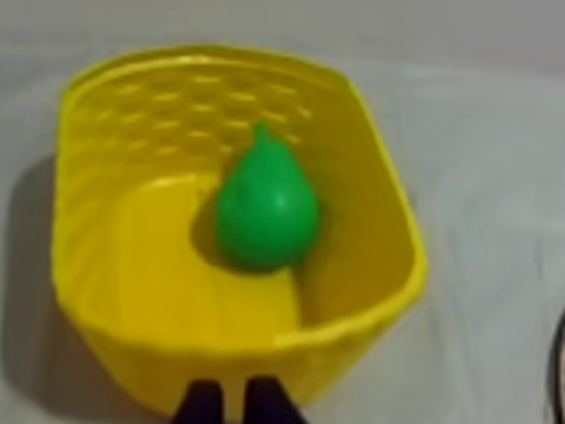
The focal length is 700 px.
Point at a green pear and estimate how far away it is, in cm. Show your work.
Location: (268, 208)
Edge pixels: (238, 265), (297, 161)
Size in pixels = √((297 − 238)² + (265 − 161)²) = 120 px
True size ≈ 8.0 cm
Distance from the camera = focal length × true size / size in pixels = 700 × 8.0 / 120 = 46.7 cm
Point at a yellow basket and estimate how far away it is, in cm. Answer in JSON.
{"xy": [183, 320], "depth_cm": 45.0}
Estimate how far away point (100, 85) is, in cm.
43.8
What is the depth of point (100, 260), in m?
0.462
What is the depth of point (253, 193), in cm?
45.1
